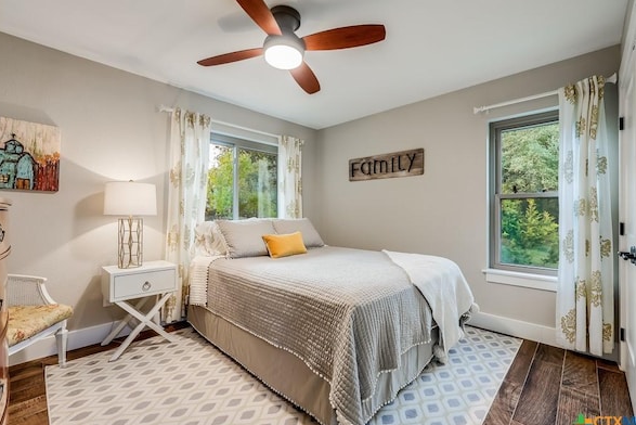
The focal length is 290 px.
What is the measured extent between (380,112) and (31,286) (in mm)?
3766

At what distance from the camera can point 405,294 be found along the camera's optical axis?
175cm

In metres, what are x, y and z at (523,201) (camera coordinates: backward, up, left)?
(-2.76, 0.11, -1.99)

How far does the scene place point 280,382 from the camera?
1749 mm

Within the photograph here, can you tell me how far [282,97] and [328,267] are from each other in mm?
2107

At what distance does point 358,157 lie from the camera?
3.99m

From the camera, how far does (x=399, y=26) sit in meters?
2.05

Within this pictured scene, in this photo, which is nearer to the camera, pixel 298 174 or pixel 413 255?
pixel 413 255

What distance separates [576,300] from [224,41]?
11.2ft

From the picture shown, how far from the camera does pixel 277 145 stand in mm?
4006

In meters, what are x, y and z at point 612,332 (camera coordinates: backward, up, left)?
(-2.12, -0.89, -2.19)

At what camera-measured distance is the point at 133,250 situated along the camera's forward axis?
8.87 ft

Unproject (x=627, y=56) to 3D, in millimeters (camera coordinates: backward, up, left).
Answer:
(-1780, 964, -1926)

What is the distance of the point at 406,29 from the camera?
6.83 ft

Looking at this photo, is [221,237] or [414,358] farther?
[221,237]

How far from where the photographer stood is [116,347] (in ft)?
8.04

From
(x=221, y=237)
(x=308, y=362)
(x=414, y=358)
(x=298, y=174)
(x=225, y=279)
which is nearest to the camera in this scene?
(x=308, y=362)

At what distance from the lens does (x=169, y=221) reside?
9.46 feet

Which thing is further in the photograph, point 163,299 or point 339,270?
point 163,299

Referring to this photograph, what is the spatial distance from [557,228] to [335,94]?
8.29 ft

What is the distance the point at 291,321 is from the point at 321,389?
1.24ft

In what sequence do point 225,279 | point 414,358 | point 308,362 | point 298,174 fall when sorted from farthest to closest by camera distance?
point 298,174, point 225,279, point 414,358, point 308,362

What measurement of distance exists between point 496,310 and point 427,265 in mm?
1234
